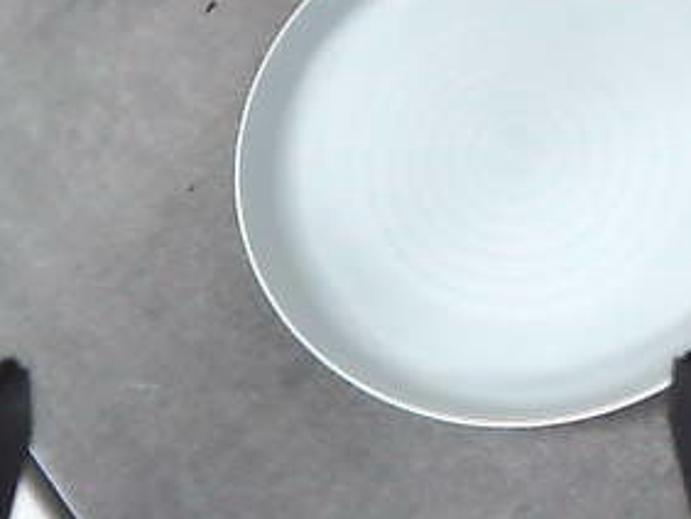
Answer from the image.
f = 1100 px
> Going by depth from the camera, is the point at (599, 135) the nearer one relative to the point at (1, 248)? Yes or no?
Yes.
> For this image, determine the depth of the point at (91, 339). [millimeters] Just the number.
392
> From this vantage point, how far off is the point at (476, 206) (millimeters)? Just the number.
357
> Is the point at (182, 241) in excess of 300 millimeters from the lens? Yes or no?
Yes.
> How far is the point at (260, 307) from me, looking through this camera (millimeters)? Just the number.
376
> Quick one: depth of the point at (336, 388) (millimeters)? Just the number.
358
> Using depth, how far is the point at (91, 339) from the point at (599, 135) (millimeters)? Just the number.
187
